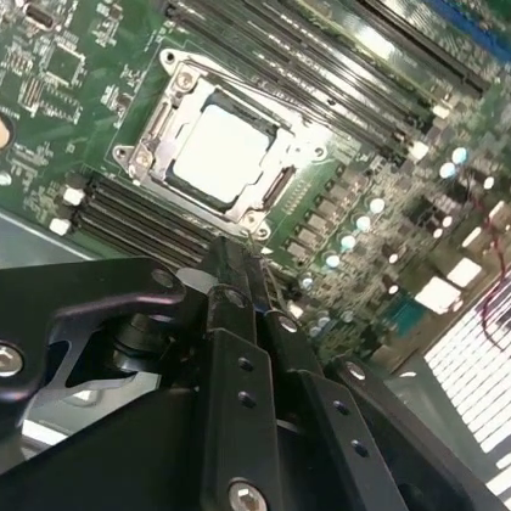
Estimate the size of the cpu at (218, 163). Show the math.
Physical span ≈ 4.4 cm
Edge pixels: (202, 193), (242, 121)
Span in pixels = √((242 − 202)² + (193 − 121)²) = 82 px
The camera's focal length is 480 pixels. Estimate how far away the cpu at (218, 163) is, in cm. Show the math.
Distance = focal length × physical span / span in pixels = 480 × 4.4 / 82 = 25.8 cm
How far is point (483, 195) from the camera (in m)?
0.28
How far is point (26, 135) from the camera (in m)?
0.27
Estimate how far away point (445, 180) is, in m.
0.28
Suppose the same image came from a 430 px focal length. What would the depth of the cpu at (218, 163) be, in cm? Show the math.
Distance = focal length × physical span / span in pixels = 430 × 4.4 / 82 = 23.1 cm
